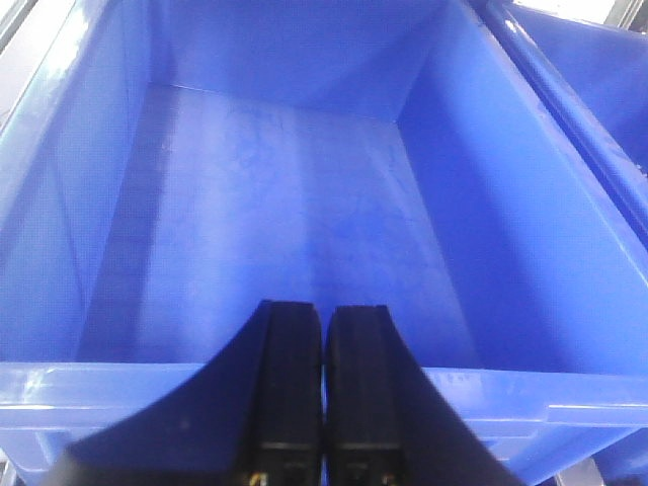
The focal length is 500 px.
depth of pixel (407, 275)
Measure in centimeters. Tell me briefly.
The distance from the camera to pixel (407, 275) is 46.8 centimeters.
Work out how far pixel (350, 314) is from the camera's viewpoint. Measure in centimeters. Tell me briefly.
Seen from the camera, pixel (350, 314) lies at a depth of 10.9 centimeters.
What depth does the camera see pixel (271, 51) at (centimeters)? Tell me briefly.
The camera sees pixel (271, 51) at a depth of 56.3 centimeters.
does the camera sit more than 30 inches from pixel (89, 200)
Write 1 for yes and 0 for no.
0
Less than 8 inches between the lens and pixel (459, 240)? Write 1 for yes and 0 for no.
0
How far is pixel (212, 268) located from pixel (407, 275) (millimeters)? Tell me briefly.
The real-world distance between pixel (212, 268) and pixel (407, 275) is approximately 180 millimeters.
